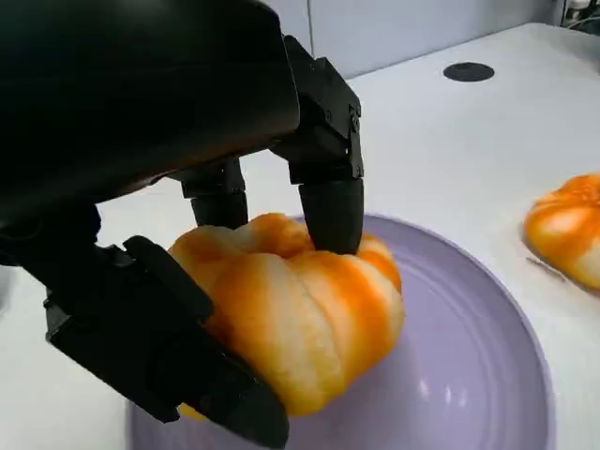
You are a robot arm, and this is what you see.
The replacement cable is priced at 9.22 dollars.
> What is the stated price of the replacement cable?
The replacement cable is priced at 9.22 dollars.
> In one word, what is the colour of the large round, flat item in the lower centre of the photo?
Purple
> I need to know: is the surface at (519,224) over 50 centimetres from the camera? Answer in JSON.
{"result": false}
> Check whether the distance from the camera to the surface at (528,87) exceeds 30 centimetres. Answer in JSON.
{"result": true}
> Depth estimate for the surface at (429,305), please. Measure in centimeters. No need to be exact. Answer in JSON.
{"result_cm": 22}
> What's the camera's distance to the plate near (478,376) in centimeters? No need to be exact. Answer in JSON.
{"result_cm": 18}
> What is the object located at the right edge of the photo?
It appears to be a bread roll, or an imitation of one.
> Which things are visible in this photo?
The photo shows a black gripper, two bread rolls, a purple plate and a white tabletop.
